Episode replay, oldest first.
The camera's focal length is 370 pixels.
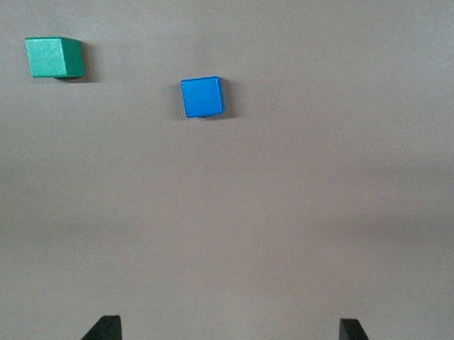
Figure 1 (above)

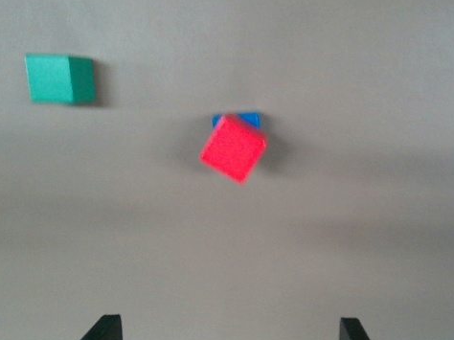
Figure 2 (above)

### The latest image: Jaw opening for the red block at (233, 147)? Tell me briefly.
I'd put it at 5 cm.

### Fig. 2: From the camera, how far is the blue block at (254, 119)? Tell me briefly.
The blue block at (254, 119) sits about 39 cm away.

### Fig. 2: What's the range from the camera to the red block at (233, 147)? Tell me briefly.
35 cm or so.

